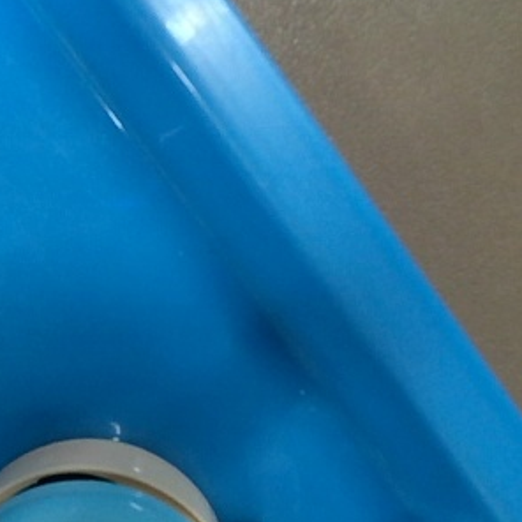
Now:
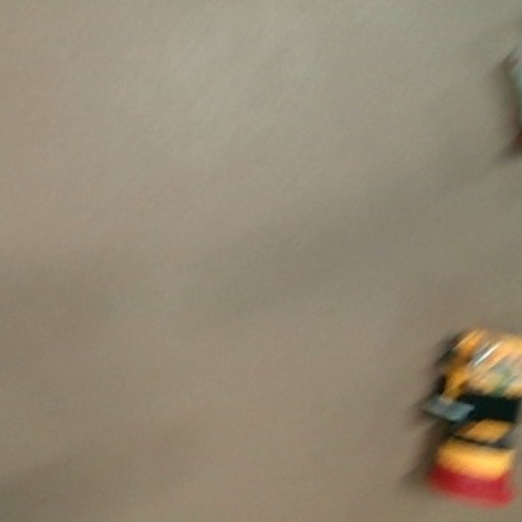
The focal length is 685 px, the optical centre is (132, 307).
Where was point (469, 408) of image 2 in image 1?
out of view
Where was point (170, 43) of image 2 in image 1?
out of view
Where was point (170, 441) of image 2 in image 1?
out of view
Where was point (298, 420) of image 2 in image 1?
out of view
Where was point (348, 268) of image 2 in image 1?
out of view
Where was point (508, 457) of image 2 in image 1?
out of view
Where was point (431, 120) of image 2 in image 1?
out of view
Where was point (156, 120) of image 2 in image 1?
out of view
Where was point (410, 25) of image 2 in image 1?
out of view
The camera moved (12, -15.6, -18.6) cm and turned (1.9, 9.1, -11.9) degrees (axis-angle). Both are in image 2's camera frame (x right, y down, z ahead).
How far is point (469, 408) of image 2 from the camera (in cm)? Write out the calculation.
Same point in image 1: out of view, so can't triangulate
Estimated depth ≈ 31.2 cm
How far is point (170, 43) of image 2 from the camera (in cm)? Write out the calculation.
Same point in image 1: out of view, so can't triangulate
Estimated depth ≈ 29.8 cm
